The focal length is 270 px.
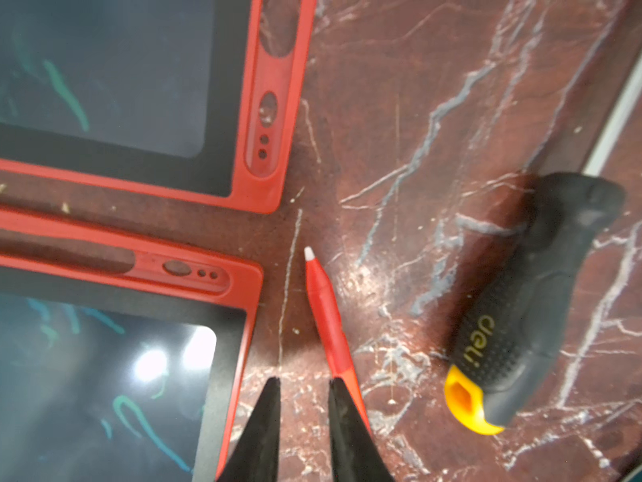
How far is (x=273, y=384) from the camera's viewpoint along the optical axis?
0.293 ft

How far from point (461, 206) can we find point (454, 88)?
36mm

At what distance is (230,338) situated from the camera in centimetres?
9.5

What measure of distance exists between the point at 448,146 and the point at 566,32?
1.80 inches

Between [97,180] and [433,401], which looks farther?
[433,401]

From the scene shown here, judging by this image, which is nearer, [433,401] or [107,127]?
[107,127]

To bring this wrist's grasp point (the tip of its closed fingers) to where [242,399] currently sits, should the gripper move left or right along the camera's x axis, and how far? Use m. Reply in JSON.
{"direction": "left", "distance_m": 0.026}

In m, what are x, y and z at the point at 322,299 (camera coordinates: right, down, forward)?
(0.000, 0.019, 0.096)

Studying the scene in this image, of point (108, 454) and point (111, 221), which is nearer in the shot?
point (111, 221)

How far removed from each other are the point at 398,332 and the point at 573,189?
70 mm

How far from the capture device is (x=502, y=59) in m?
0.087

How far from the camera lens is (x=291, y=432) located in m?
0.117

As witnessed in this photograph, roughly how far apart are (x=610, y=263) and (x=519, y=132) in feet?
0.227

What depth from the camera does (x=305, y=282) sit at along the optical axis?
0.320 ft

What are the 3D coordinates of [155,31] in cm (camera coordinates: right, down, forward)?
(-4.3, -5.1, 6.7)

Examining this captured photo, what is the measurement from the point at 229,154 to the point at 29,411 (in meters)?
0.113

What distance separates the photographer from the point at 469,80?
87 mm

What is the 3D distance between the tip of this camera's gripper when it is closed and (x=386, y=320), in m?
0.039

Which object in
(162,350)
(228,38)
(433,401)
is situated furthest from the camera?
(433,401)

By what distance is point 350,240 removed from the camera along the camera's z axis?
0.096 m

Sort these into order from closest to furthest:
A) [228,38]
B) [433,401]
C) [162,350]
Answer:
[228,38] → [162,350] → [433,401]

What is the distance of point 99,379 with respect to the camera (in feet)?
0.301

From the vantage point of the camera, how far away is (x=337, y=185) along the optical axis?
0.294ft

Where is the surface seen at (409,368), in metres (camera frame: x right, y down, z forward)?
(0.037, 0.049, 0.116)

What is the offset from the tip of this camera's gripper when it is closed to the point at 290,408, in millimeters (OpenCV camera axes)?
(-7, 16, 17)

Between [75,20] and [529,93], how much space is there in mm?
132

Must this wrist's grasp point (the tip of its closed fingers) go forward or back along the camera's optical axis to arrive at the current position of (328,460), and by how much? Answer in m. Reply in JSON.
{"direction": "forward", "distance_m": 0.029}
